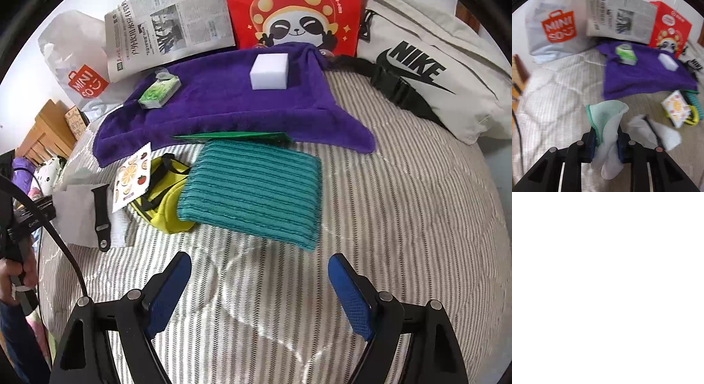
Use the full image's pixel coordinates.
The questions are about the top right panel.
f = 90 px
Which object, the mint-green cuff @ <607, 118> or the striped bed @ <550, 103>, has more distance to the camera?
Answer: the striped bed
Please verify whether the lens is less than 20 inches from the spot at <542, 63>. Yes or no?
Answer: yes
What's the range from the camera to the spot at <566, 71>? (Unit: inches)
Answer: about 8.5 inches
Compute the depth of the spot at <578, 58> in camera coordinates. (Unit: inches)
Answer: about 10.0 inches
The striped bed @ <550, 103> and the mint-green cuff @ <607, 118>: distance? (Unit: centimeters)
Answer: about 12.6 centimeters
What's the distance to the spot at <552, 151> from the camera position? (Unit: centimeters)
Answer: about 5.6 centimeters
